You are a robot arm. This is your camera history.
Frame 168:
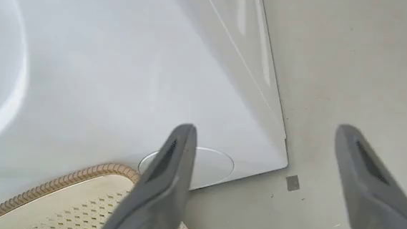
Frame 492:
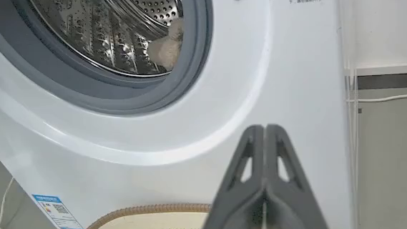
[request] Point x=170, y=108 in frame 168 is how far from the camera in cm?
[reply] roughly 33.1 centimeters
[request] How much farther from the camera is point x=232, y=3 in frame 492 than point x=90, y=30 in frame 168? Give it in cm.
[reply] 10.1 centimeters
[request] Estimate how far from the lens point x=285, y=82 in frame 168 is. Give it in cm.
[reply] roughly 55.7 centimeters
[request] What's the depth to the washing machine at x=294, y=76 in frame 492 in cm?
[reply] roughly 36.0 centimeters
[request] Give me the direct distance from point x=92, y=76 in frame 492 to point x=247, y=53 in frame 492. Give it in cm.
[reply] roughly 29.6 centimeters
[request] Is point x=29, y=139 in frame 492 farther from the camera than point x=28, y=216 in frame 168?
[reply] yes
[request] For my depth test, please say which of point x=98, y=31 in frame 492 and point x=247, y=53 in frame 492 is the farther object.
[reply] point x=98, y=31 in frame 492
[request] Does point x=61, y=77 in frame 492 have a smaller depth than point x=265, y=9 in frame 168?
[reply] yes
